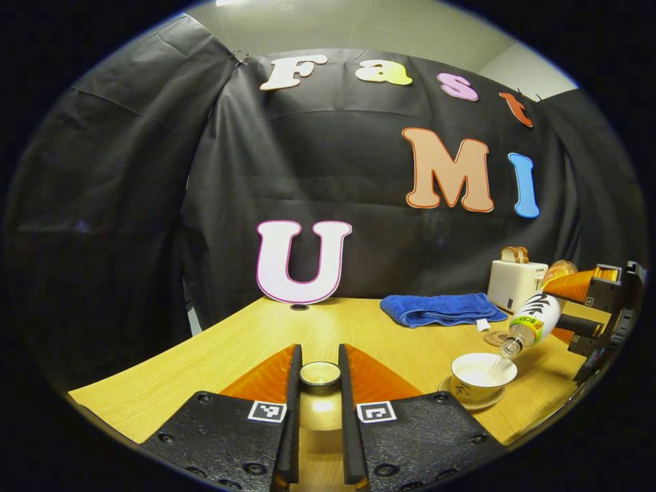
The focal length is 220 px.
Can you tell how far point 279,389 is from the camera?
Close to 8.3 centimetres.
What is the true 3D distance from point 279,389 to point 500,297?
~68.8 centimetres
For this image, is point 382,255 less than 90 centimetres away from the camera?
Yes
